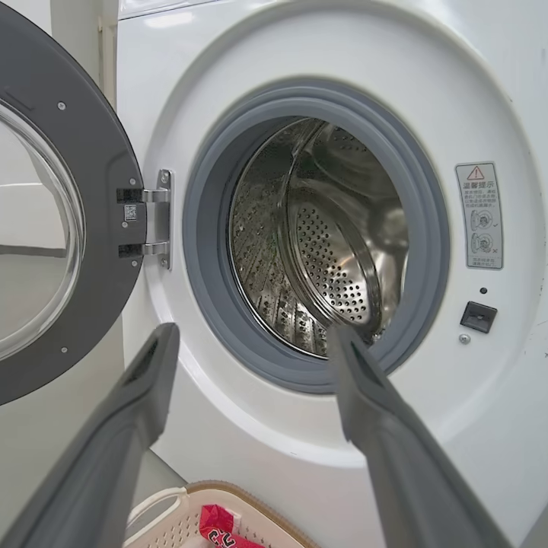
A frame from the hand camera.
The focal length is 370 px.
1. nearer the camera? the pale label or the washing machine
washing machine
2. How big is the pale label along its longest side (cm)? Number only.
8.3
